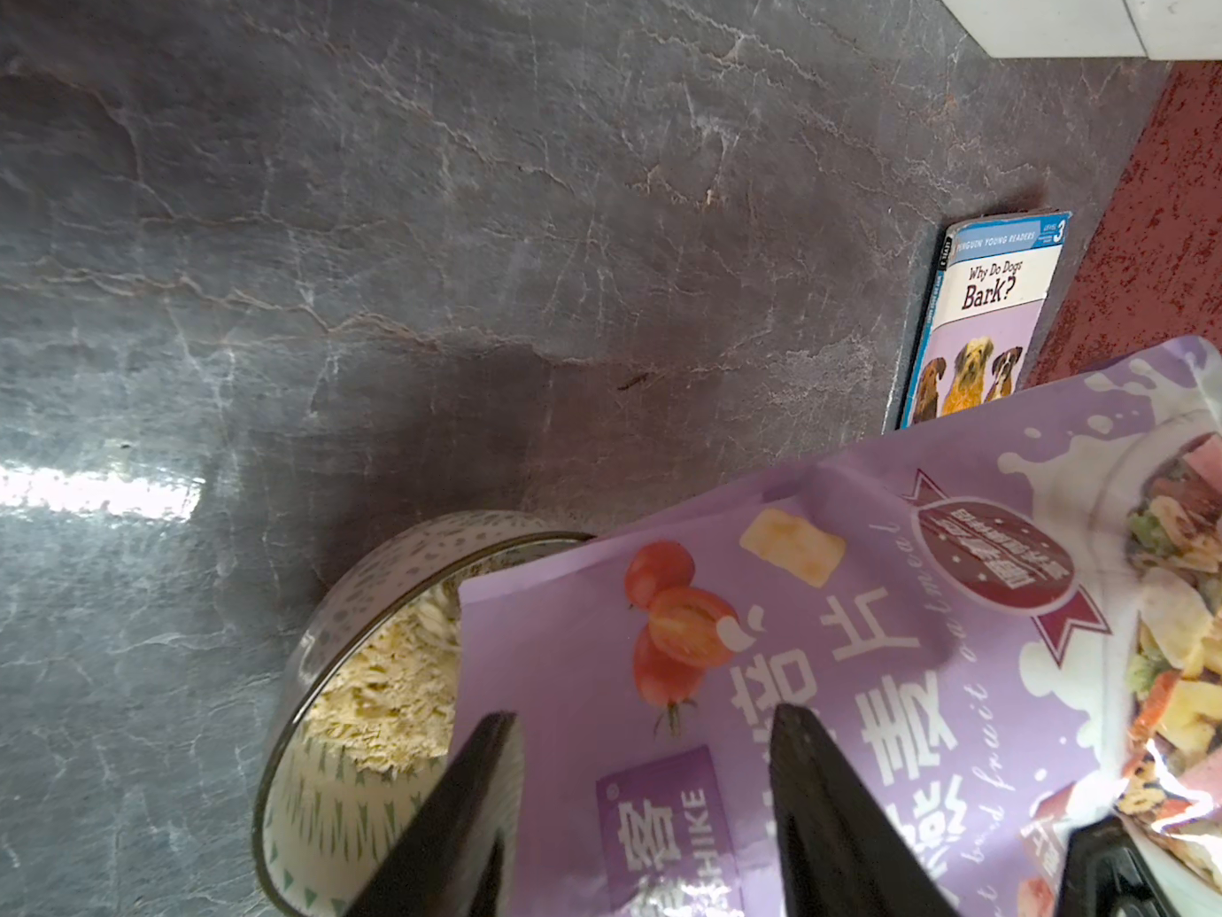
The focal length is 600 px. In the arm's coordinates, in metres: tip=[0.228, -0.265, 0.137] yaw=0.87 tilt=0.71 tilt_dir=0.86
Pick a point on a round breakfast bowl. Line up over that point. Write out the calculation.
Round breakfast bowl: pixel (331, 812)
Going straight down, the gripper lands at: (372, 426)
Gap right in the image ≈ -0.042 m
Gap up in the image ≈ -0.084 m
Image right, in the arm's axes = (cos(yaw), sin(yaw)) = (cos(0.87), sin(0.87)) = (0.645, 0.764)
Image up, in the arm's axes = (-sin(yaw), cos(yaw)) = (-0.764, 0.645)
Move = gap right × image right + gap up × image up = -0.042 × (0.645, 0.764) + (-0.084) × (-0.764, 0.645) = (0.037, -0.086) m
New position = tip + move = (0.228, -0.265) + (0.037, -0.086) = (0.265, -0.351) m
Distance to move = √(0.037² + (-0.086)²) = 0.094 m
Already lined up (within 0.02 m)? 0.094 ≥ 0.02, so no
